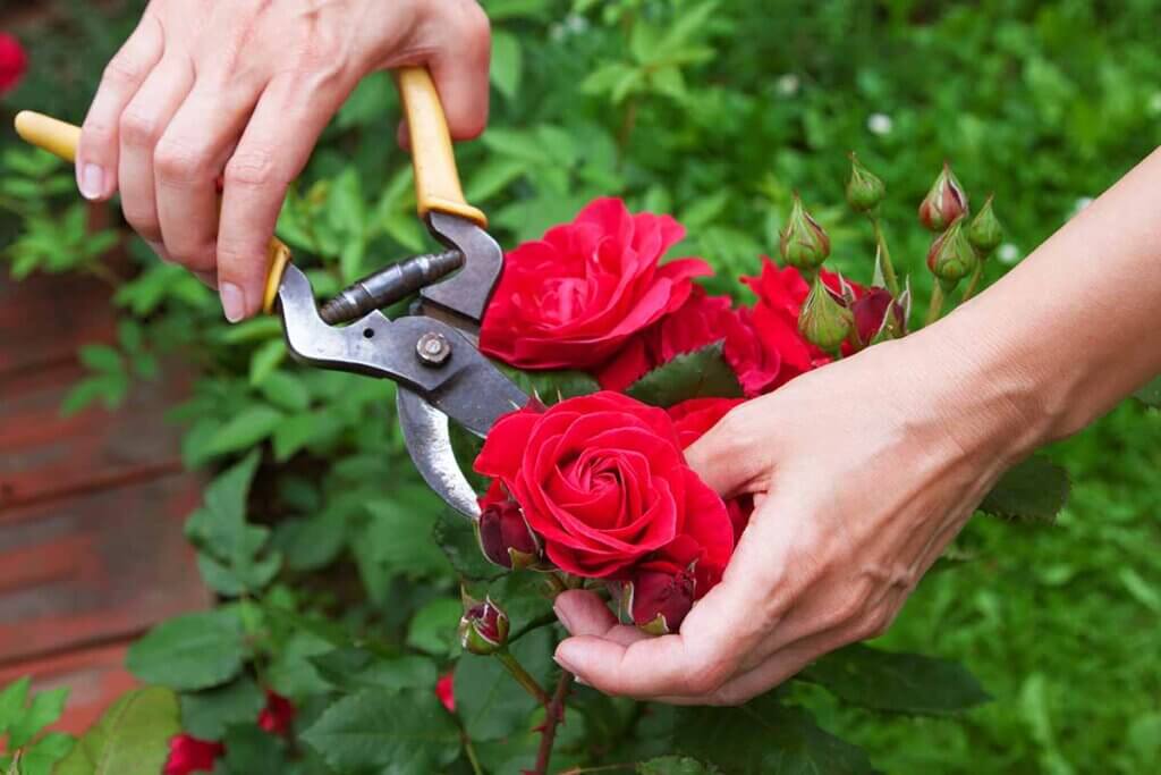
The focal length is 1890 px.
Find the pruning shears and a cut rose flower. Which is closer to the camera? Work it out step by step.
Pruning shears: pixel (414, 336), depth ≈ 65.0 cm
Cut rose flower: pixel (609, 489), depth ≈ 54.9 cm
Comparison: 54.9 < 65.0
Answer: cut rose flower
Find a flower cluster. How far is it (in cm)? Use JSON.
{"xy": [628, 336], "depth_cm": 61.6}
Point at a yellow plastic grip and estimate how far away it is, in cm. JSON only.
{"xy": [67, 150], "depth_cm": 69.6}
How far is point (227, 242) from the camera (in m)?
0.651
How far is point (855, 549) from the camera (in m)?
0.561
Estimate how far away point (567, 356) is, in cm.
61.7
